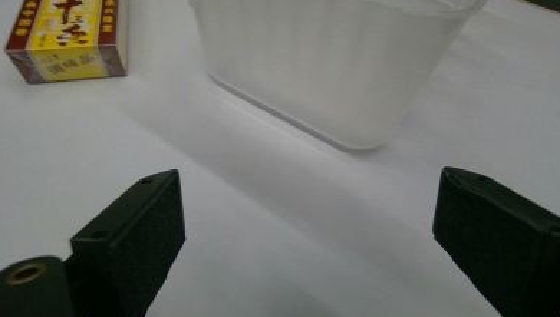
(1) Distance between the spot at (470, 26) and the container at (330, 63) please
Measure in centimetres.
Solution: Somewhere around 24.5 centimetres.
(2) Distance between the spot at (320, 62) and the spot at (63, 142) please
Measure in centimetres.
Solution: Somewhere around 14.7 centimetres.
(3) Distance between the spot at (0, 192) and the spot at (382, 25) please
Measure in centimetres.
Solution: Somewhere around 19.0 centimetres.
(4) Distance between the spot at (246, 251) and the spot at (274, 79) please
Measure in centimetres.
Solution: Somewhere around 9.2 centimetres.
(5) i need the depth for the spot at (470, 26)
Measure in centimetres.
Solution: About 30.3 centimetres.
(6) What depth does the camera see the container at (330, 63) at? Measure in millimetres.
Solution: Maybe 142 millimetres.
